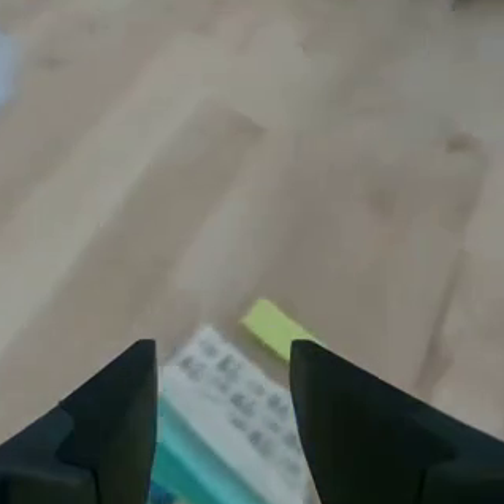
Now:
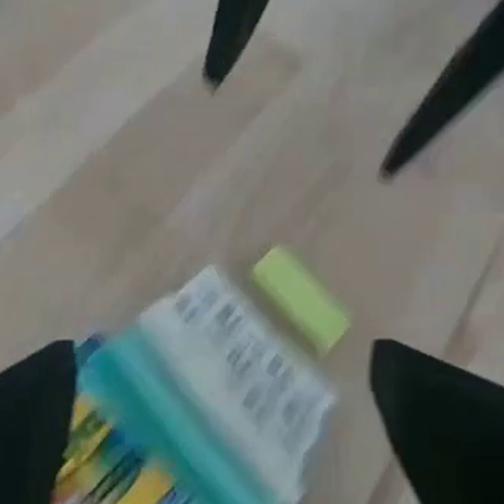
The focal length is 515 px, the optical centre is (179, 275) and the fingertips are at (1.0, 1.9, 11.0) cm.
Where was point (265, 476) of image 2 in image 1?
[277, 501]
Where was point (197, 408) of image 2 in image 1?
[210, 446]
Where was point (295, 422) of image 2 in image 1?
[296, 450]
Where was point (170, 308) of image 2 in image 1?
[178, 366]
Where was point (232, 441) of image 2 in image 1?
[244, 471]
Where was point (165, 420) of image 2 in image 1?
[186, 460]
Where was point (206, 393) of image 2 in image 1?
[217, 433]
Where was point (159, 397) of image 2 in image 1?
[179, 444]
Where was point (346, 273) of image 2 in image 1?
[325, 312]
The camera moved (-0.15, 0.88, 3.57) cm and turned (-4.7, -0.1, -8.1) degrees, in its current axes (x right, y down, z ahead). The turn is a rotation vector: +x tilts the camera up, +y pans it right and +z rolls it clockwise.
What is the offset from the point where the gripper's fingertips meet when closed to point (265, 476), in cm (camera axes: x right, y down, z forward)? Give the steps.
Same point in image 1: (277, 501)
Lens distortion: small
Corrected for the turn = (277, 501) rotated by (4.7, 0.1, 8.1) degrees = (246, 464)
Parallax in x = 246 - 265 = -19 px
Pixels from centre = 246 - 179 = 67 px
Depth = (focal length * move right - pixels from centre * move ahead) / parallax = (515 * (-0.15) - 67 * 3.57) / (-19) = (-77.25 - 239.19) / (-19) = -316.44 / (-19) = 16.7 cm
Right of the camera = (x - centre x) * depth / focal length = (265 - 179) * 16.7 / 515 = 2.8 cm
Down from the camera = (y - centre y) * depth / focal length = (476 - 275) * 16.7 / 515 = 6.5 cm
From the fingertips = (right, down, depth) - fingertips = (2.8, 6.5, 16.7) - (1.0, 1.9, 11.0) = (1.8, 4.6, 5.7) cm
Would closing now pinch that exact spot? no
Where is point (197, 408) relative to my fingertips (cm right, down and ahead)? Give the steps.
Same point in image 1: (210, 446)
Lens distortion: small
Corrected for the turn = (210, 446) rotated by (4.7, 0.1, 8.1) degrees = (189, 403)
Parallax in x = 189 - 197 = -8 px, too small to triangulate
Depth by eye ≈ 16.4 cm
Right of the camera = (x - centre x) * depth / focal length = (197 - 179) * 16.4 / 515 = 0.6 cm
Down from the camera = (y - centre y) * depth / focal length = (408 - 275) * 16.4 / 515 = 4.2 cm
From the fingertips = (right, down, depth) - fingertips = (0.6, 4.2, 16.4) - (1.0, 1.9, 11.0) = (-0.4, 2.3, 5.4) cm
Would closing now pinch that exact spot? no
